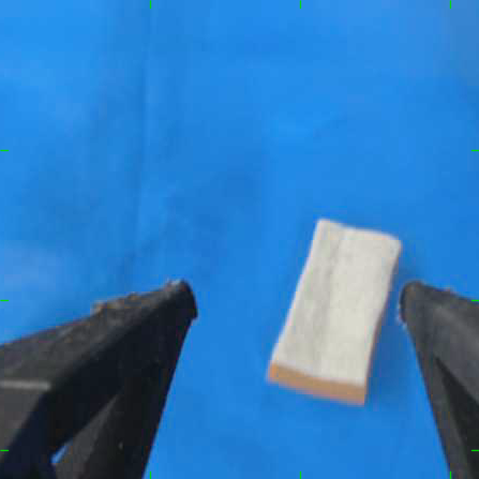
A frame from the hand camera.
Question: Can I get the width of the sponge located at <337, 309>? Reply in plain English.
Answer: Something like 0.054 meters.

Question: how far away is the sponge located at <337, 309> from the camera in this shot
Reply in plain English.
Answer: Depth: 0.417 meters.

